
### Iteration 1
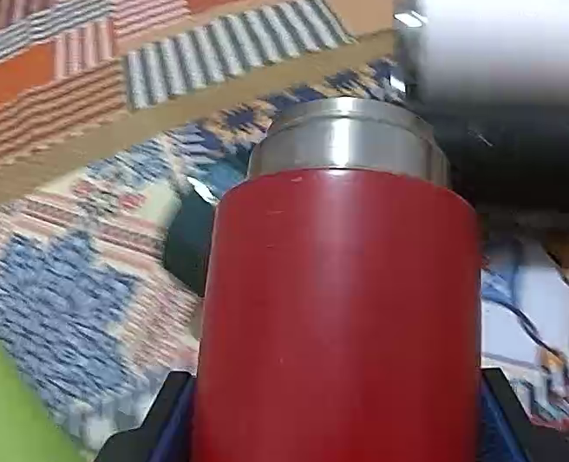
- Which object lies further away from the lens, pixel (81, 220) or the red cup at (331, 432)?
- Pixel (81, 220).
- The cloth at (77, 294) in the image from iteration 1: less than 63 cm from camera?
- Yes.
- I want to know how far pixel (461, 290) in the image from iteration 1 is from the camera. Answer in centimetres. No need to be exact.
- Around 10 cm.

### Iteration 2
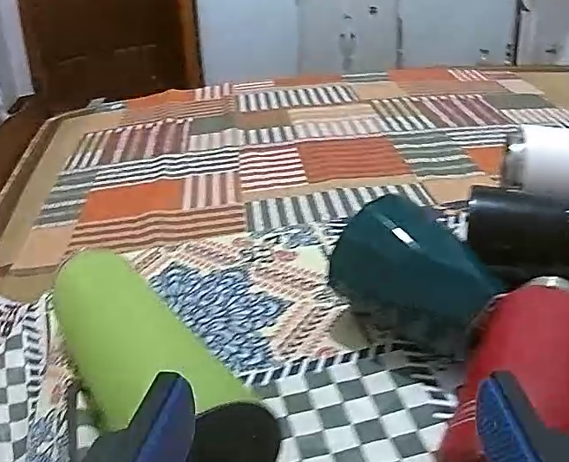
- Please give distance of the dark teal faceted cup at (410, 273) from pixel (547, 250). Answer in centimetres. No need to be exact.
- Around 10 cm.
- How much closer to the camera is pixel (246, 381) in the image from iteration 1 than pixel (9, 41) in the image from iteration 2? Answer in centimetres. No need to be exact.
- 236 cm.

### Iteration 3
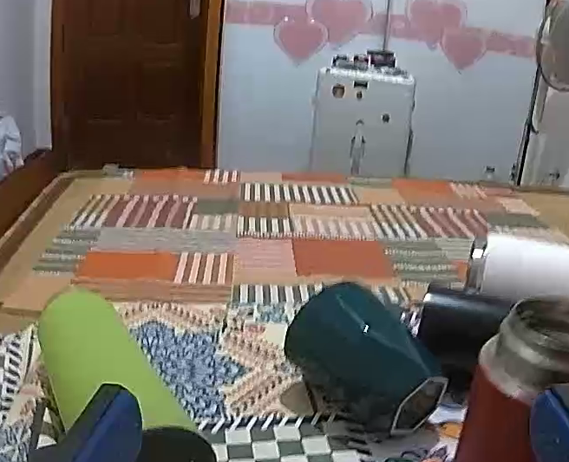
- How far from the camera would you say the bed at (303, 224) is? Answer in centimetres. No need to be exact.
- Around 115 cm.
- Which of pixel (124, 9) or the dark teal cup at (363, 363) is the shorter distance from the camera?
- The dark teal cup at (363, 363).

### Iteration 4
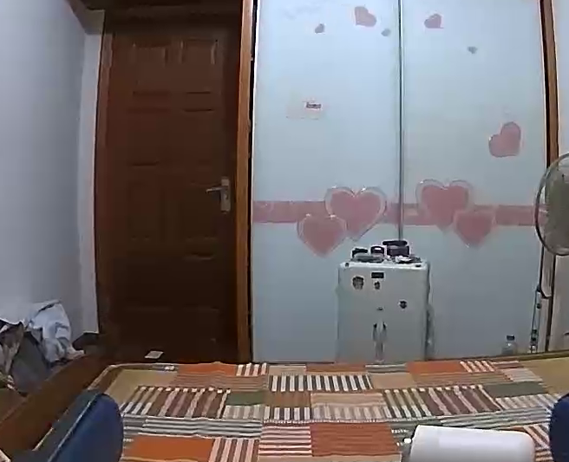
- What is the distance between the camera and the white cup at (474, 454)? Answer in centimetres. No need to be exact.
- Around 48 cm.
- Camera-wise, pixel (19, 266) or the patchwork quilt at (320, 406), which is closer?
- The patchwork quilt at (320, 406).
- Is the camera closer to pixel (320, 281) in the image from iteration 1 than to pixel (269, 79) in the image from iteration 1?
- Yes.
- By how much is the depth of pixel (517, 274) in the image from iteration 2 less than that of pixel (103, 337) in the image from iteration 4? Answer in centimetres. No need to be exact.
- 273 cm.
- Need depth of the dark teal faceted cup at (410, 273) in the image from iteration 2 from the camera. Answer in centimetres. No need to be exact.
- Around 27 cm.
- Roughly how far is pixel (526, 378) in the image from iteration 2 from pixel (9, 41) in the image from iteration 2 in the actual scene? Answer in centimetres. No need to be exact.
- Around 296 cm.
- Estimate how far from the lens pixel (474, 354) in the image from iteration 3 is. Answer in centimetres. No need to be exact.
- Around 33 cm.
